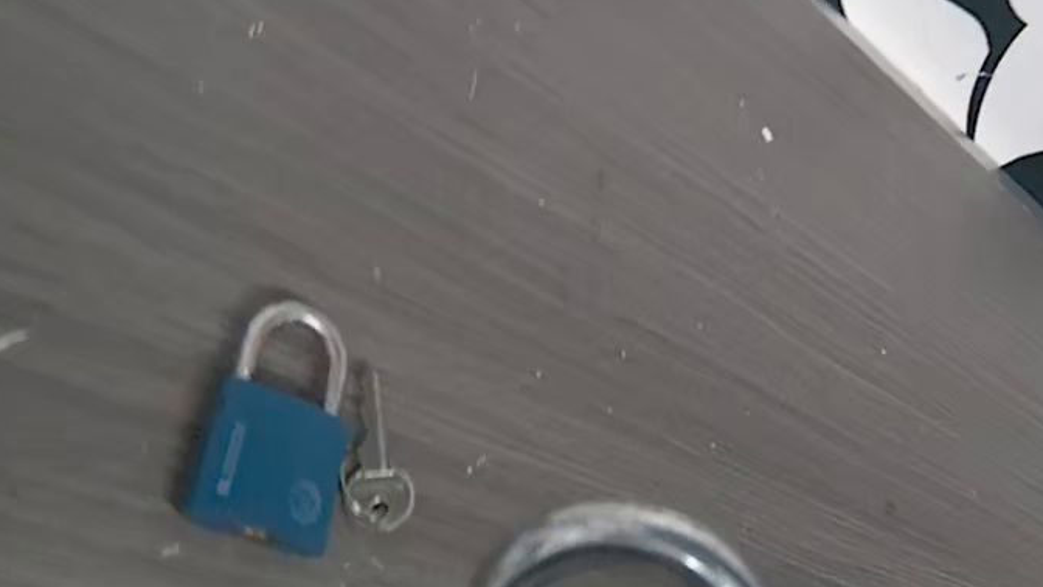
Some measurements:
Prompt: Quick check: is the blue padlock more than 6 centimeters wide?
Response: No.

Prompt: Which horizontal direction in the frame leads the shackle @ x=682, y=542 to the key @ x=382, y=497?
Response: left

Prompt: Which way along the image's horizontal axis does the shackle need to go to meet the blue padlock? Reply with left or right.
Response: left

Prompt: To get to the shackle, which way along the depth axis does the blue padlock move, closer to the camera or farther from it?
Response: closer

Prompt: Would carrying the shackle to the key move it farther from the camera or closer to the camera?
Response: farther

